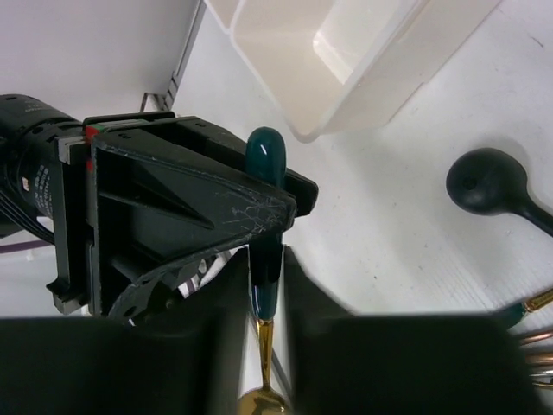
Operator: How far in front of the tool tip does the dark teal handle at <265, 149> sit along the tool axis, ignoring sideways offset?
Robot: 0.011 meters
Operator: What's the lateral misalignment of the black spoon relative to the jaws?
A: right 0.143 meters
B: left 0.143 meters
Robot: A
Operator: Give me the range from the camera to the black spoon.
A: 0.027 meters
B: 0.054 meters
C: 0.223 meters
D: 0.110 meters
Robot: C
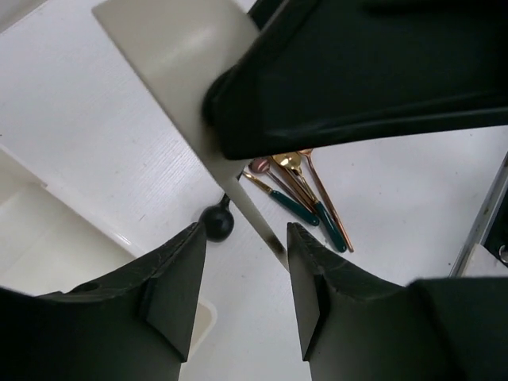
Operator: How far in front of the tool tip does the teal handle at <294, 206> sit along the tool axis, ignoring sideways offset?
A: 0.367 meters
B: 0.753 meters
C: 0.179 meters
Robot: C
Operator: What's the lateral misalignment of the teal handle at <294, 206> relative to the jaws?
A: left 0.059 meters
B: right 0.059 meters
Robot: B
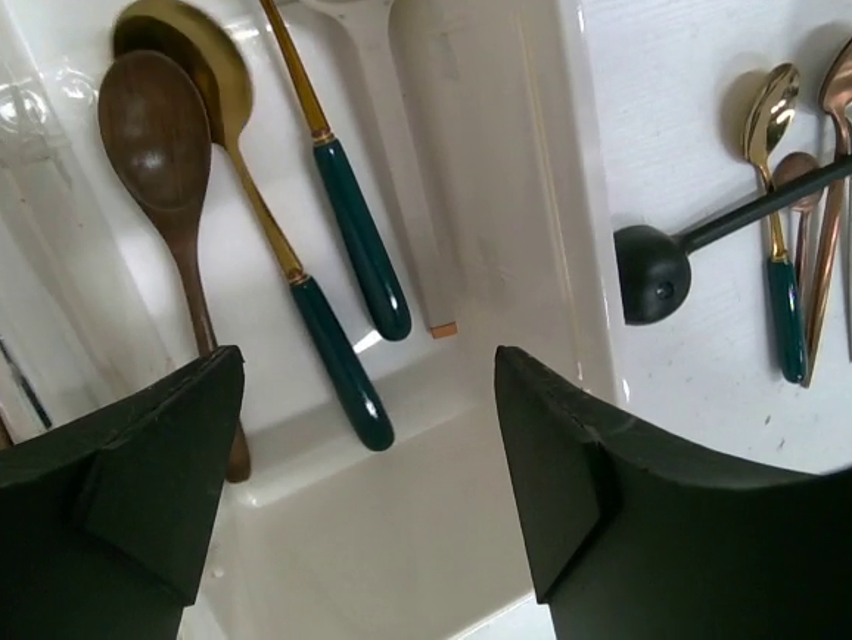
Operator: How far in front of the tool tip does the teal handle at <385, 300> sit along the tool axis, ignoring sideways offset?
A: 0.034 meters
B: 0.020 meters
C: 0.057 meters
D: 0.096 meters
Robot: C
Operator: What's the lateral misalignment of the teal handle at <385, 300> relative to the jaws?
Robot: Right 0.005 meters
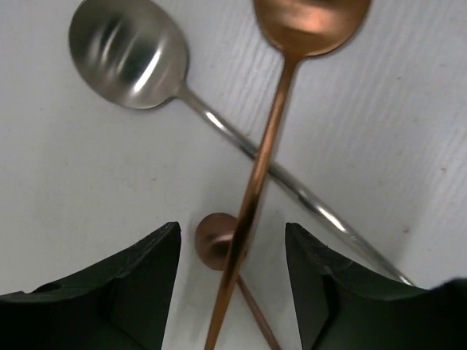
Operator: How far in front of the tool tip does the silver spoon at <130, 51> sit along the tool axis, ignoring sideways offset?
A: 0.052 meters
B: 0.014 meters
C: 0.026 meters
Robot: A
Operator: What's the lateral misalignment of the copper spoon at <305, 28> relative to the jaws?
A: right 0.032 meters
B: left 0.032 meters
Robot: A
